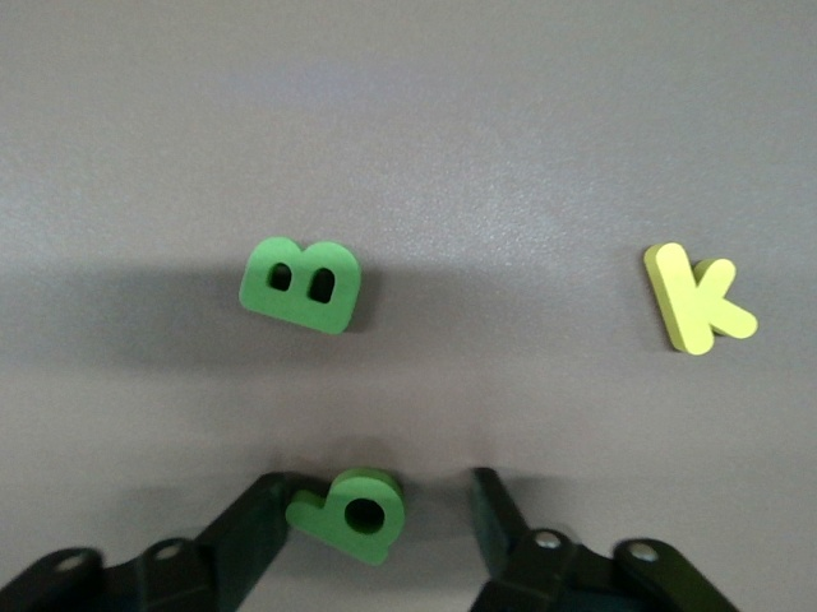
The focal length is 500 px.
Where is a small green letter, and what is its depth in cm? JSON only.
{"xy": [308, 287], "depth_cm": 13.6}
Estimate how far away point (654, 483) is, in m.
0.150
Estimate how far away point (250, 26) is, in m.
0.137
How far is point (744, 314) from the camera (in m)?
0.139
